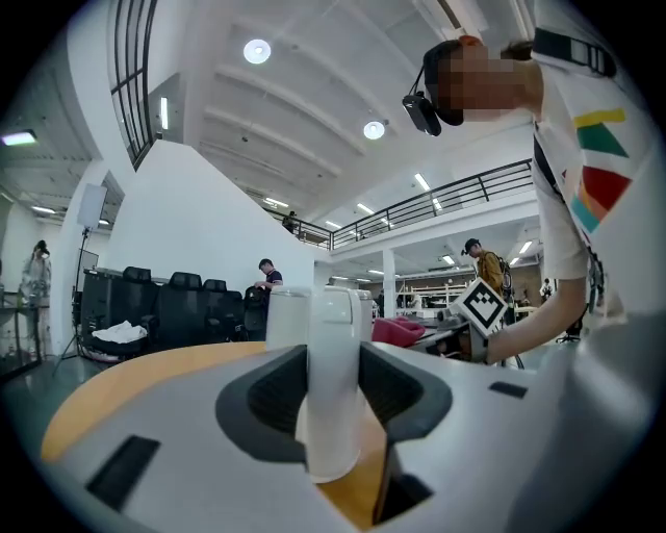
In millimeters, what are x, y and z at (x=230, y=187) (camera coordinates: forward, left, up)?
(2509, 1903, 1514)

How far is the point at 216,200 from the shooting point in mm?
2333

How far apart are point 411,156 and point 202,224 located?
583.5 centimetres

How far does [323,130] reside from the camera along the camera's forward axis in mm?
4286

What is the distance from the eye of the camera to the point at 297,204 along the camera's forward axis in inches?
312.37

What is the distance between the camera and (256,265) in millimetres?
2708

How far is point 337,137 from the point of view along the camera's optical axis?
456.3 cm

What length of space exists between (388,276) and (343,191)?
4247mm

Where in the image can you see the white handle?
(336,354)

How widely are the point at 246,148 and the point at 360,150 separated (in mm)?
4204

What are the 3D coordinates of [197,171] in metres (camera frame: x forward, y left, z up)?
(2.082, 2.435, 1.759)

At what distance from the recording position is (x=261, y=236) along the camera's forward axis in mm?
2845

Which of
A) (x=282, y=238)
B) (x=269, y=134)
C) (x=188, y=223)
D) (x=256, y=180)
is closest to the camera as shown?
(x=188, y=223)

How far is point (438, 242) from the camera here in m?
3.481

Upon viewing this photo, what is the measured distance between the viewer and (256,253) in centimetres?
274.0

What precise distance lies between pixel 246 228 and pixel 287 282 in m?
1.311

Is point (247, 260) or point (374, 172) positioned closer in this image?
point (247, 260)

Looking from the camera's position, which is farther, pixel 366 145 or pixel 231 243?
pixel 366 145
